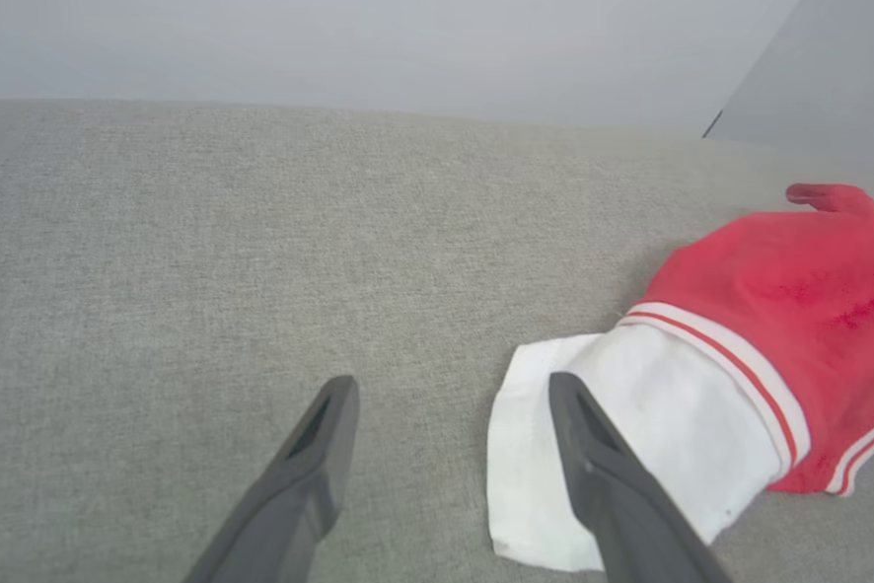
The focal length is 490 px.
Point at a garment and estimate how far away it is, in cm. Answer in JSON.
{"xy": [872, 332], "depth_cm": 21.5}
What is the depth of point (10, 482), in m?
0.16
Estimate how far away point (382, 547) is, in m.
0.17
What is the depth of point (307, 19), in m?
0.47
